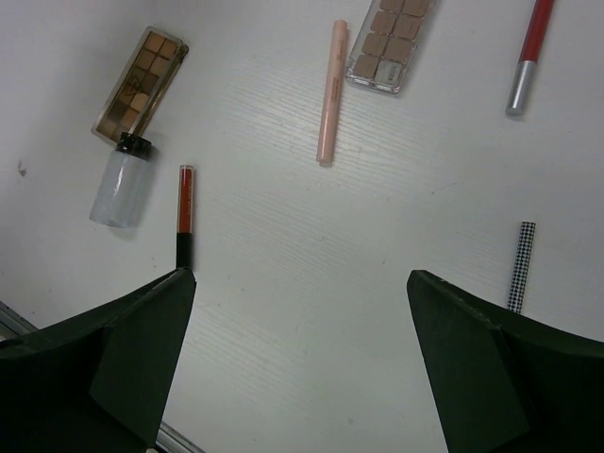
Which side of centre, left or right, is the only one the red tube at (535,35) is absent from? Left.
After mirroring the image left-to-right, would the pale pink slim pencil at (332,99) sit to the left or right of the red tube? Right.
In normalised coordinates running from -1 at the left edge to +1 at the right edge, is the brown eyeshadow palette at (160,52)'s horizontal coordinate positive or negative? Negative.
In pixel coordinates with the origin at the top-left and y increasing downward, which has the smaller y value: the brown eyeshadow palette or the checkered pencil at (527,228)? The brown eyeshadow palette.
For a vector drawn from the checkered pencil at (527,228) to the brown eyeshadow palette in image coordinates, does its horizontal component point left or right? Left.
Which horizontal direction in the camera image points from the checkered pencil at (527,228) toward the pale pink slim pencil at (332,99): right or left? Left.
